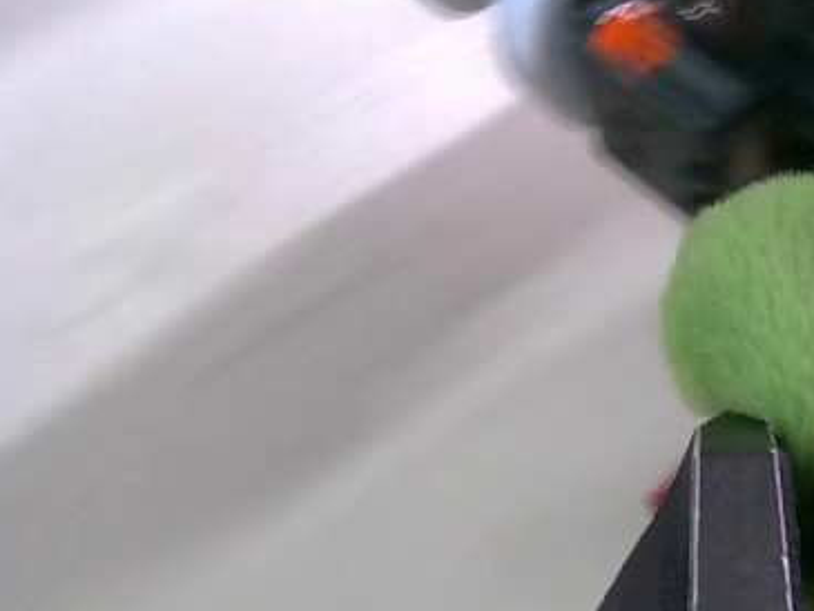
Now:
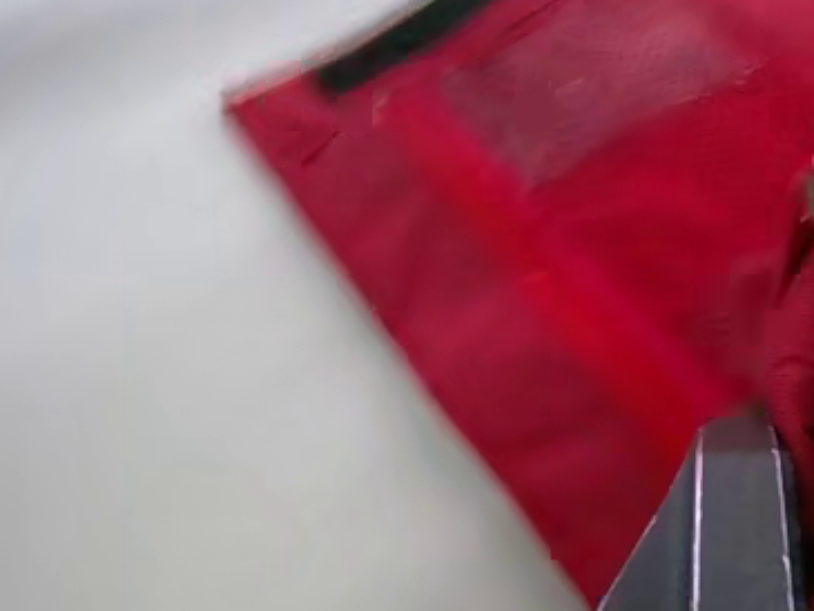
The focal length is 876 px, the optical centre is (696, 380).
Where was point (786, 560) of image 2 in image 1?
on the gripper
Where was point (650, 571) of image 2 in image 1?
on the gripper
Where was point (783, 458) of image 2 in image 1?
on the gripper
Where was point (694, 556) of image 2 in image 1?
on the gripper
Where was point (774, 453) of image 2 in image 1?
on the gripper
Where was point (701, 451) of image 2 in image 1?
on the gripper
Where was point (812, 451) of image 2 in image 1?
on the gripper
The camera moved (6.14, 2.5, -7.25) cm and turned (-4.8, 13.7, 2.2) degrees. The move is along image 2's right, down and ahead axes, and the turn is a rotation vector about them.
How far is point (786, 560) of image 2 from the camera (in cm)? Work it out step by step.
Match in image 1: it moves with the camera, so can't triangulate
Depth by eye ≈ 6.5 cm
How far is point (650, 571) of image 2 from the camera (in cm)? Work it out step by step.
Match in image 1: it moves with the camera, so can't triangulate
Depth by eye ≈ 6.6 cm
